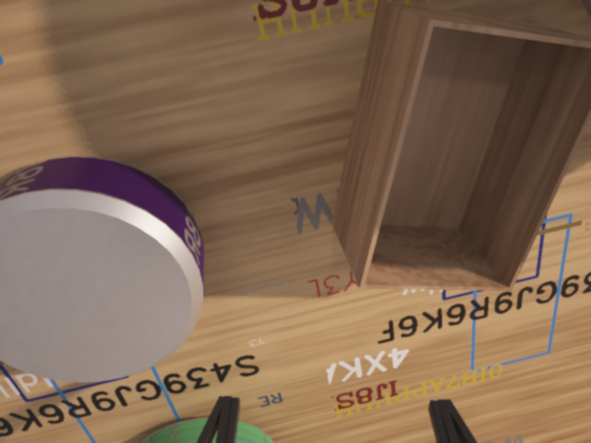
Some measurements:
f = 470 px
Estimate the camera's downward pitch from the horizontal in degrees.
58
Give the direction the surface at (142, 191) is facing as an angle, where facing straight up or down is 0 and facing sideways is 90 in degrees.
90
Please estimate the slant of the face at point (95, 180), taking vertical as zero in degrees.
0
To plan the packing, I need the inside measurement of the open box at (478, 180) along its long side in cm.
8.6
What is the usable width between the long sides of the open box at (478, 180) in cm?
5.7
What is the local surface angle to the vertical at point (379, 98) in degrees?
0
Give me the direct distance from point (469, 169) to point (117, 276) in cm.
14.5
